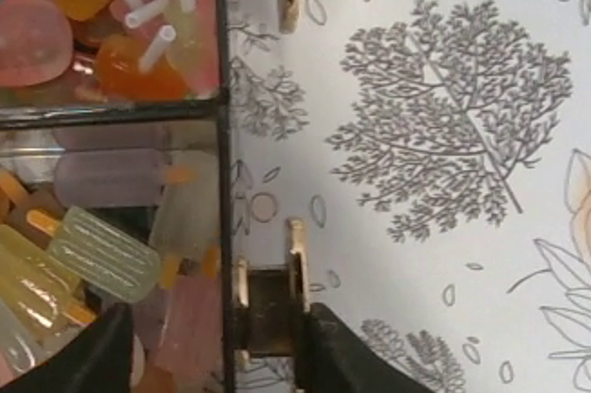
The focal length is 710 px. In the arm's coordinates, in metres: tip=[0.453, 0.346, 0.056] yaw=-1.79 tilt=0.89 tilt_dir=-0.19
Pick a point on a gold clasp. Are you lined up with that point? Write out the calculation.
Gold clasp: at (269, 305)
Spot straight below the gripper: (217, 320)
Error right in the picture ≈ 0.011 m
Error up in the picture ≈ 0.003 m
Picture right, in the arm's axes = (cos(yaw), sin(yaw)) = (cos(-1.79), sin(-1.79)) = (-0.217, -0.976)
Picture up, in the arm's axes = (-sin(yaw), cos(yaw)) = (0.976, -0.217)
Move = error right × picture right + error up × picture up = 0.011 × (-0.217, -0.976) + 0.003 × (0.976, -0.217) = (0.001, -0.011) m
New position = tip + move = (0.453, 0.346) + (0.001, -0.011) = (0.454, 0.335) m
Length of the move = √(0.001² + (-0.011)²) = 0.011 m
Lined up (within 0.02 m)? 0.011 < 0.02, so yes
